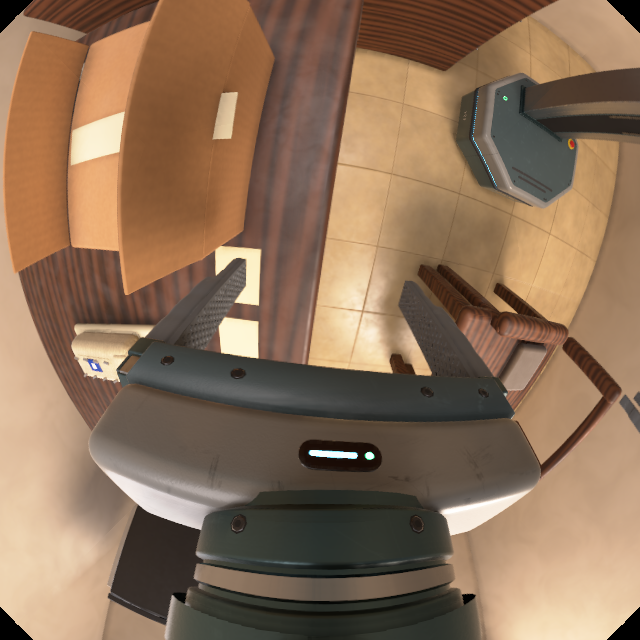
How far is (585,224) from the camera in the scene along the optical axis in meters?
0.911

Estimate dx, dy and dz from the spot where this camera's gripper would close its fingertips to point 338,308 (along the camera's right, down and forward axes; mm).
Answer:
(86, -25, 1049)

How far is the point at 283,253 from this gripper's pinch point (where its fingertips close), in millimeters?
171

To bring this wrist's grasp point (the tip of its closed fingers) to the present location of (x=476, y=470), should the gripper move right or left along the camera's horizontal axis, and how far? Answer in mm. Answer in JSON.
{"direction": "right", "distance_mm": 35}

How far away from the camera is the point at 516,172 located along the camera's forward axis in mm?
654

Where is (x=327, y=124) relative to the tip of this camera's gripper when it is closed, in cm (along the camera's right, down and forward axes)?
(0.5, -21.8, 5.8)

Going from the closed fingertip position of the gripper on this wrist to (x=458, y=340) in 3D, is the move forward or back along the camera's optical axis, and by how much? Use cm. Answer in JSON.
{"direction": "back", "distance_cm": 7.9}

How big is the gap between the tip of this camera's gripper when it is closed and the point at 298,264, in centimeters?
16.8

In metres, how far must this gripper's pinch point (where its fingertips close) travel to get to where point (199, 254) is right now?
0.114

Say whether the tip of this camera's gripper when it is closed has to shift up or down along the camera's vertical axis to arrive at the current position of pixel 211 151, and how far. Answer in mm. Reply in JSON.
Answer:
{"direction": "up", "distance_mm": 106}

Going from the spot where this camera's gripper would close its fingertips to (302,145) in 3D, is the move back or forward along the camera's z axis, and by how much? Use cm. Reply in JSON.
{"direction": "forward", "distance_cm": 7.3}

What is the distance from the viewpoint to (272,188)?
0.309m

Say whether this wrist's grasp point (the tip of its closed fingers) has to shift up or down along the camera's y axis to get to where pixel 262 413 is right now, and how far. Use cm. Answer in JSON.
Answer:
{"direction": "down", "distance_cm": 5.4}

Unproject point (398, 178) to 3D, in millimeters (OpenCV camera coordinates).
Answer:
(328, -591, 937)

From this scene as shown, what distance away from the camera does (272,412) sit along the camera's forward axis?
0.063 meters

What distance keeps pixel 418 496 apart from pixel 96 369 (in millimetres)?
588

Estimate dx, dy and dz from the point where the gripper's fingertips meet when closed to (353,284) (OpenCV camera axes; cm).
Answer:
(15.2, -13.4, 98.3)

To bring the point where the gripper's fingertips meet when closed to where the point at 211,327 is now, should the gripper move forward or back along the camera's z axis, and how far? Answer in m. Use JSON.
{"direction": "back", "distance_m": 0.067}

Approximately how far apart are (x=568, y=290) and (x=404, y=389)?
1.949 meters

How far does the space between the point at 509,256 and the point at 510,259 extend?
0.065 feet
